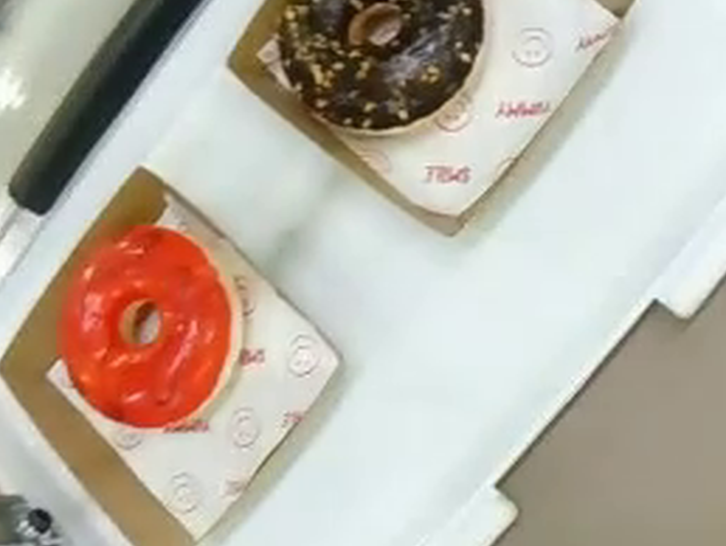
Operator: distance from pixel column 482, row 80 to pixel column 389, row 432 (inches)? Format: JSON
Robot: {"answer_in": 6.2}
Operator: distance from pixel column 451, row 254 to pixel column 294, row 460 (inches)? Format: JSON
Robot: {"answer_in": 4.5}
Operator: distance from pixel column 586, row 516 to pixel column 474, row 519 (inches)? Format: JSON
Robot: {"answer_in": 1.9}
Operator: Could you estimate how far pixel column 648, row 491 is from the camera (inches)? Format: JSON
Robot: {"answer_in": 15.5}
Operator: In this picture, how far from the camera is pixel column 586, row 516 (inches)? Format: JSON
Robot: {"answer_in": 15.9}
